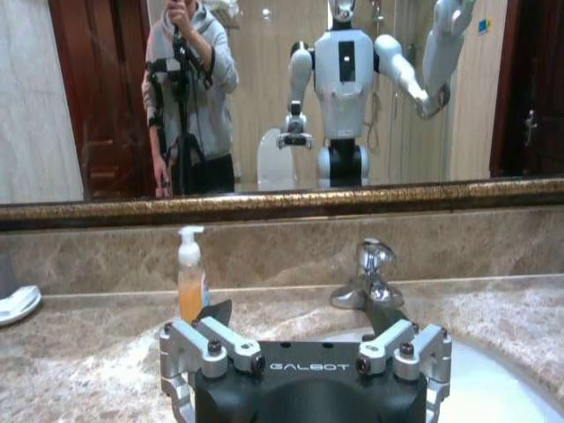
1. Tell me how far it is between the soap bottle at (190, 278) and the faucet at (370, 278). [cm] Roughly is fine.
Looks like 31cm.
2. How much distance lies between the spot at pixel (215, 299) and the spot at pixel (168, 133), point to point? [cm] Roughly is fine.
approx 104cm
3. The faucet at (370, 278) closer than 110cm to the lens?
Yes.
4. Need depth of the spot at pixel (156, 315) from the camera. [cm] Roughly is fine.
Around 54cm.
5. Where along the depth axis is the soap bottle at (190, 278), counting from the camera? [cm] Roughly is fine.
49cm from the camera.
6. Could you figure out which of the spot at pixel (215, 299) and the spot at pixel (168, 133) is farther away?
Looks like the spot at pixel (168, 133).
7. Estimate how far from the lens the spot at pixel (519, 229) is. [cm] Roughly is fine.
Its depth is about 57cm.
